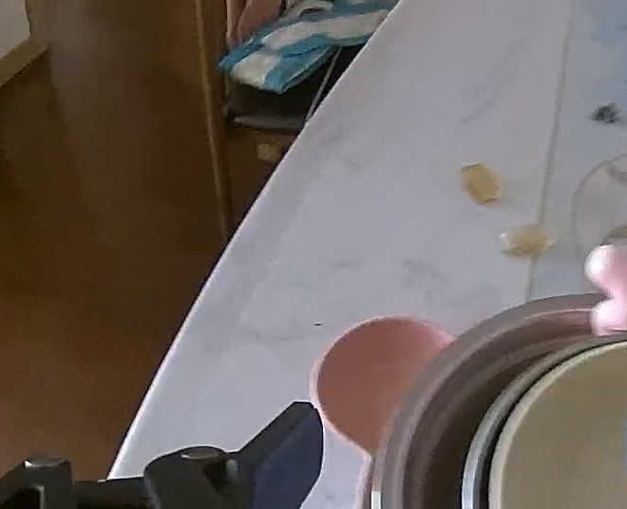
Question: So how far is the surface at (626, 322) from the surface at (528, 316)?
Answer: About 4.5cm.

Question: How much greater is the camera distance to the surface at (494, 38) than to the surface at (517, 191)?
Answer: About 18.4cm.

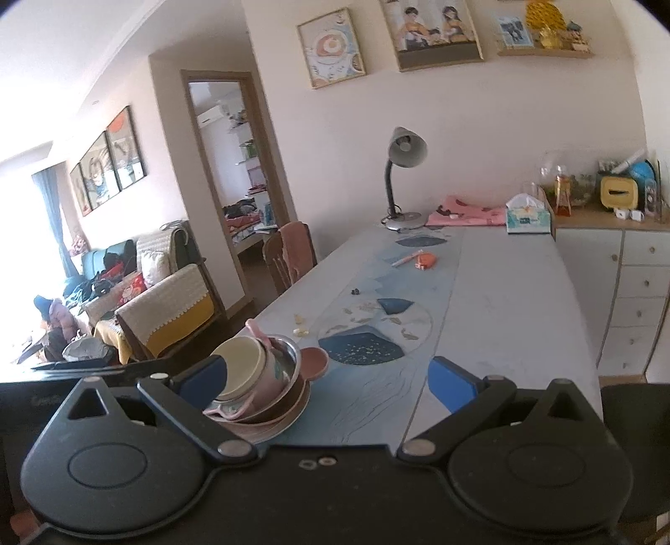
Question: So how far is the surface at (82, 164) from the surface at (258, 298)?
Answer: About 293.4cm.

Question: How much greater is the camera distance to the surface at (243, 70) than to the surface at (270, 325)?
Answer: About 180.2cm.

